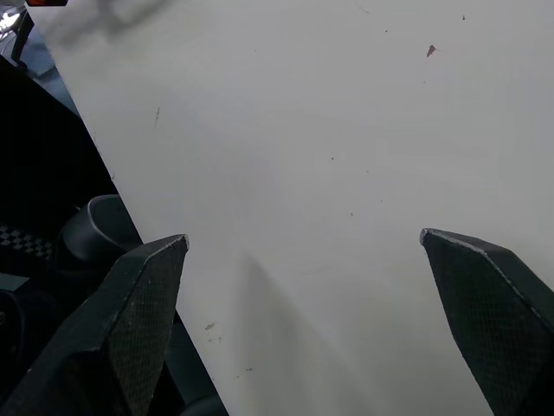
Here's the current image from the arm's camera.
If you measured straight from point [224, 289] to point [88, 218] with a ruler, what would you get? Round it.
Best guess: 0.25 m.
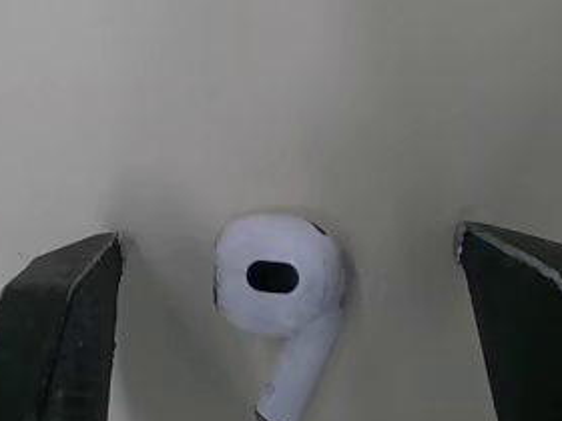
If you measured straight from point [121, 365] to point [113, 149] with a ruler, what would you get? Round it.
Best guess: 0.03 m.
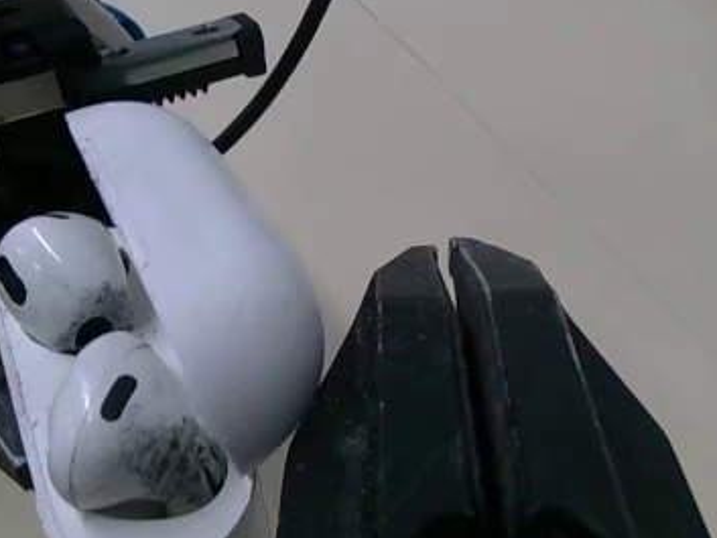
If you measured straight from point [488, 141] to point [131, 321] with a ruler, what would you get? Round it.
Best guess: 0.37 m.
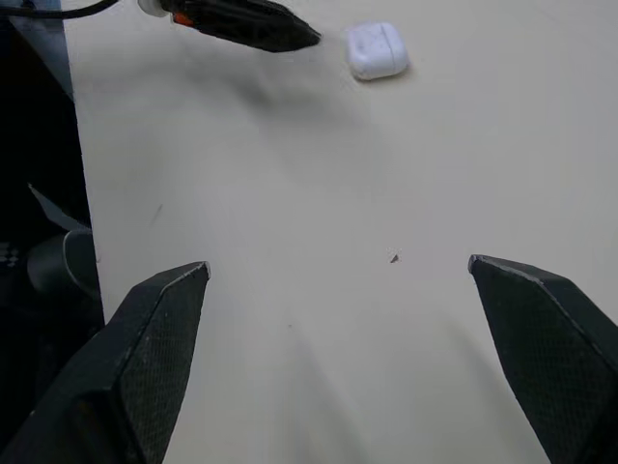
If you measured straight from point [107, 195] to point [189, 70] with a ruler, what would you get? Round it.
Best guess: 0.13 m.
